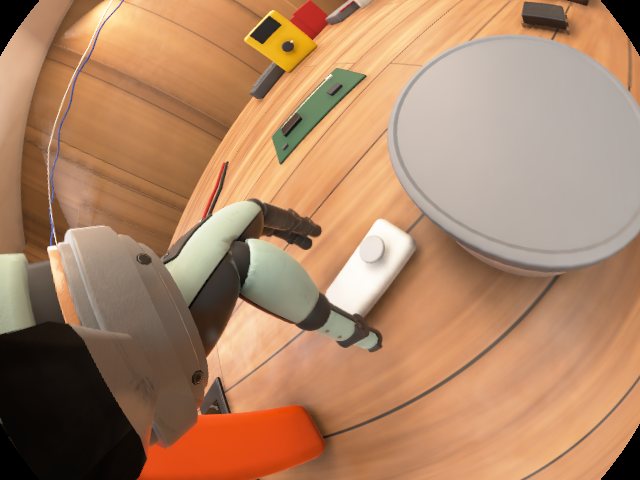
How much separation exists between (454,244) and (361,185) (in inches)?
4.21

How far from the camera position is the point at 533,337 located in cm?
7.4

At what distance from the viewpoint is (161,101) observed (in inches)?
36.32

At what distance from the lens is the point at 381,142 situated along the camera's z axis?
0.672 feet

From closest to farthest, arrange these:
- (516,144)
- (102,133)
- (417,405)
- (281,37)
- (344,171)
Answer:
(516,144)
(417,405)
(344,171)
(281,37)
(102,133)

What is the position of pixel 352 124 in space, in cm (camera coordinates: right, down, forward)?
(4.0, -14.4, 24.9)

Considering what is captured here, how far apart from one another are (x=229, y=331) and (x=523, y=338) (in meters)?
0.343

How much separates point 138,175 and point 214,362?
1.501 m

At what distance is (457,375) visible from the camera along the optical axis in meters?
0.098

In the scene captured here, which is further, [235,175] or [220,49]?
[220,49]

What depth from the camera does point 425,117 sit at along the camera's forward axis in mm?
111

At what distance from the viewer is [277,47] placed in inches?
19.82

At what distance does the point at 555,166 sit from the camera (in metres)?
0.052

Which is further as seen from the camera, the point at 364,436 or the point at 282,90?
the point at 282,90

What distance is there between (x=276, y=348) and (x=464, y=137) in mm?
242

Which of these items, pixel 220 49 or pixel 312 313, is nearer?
pixel 312 313

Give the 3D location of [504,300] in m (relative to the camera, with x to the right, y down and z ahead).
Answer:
(0.107, 0.035, 0.094)

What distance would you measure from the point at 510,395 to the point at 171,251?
0.580 ft

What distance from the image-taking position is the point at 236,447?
0.090m

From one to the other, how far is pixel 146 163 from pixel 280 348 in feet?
5.157

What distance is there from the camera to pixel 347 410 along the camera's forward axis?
13.6cm

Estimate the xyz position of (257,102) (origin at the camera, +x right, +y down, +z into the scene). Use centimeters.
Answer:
(-24.7, -54.4, 74.1)

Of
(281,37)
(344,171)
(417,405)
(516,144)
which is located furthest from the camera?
(281,37)
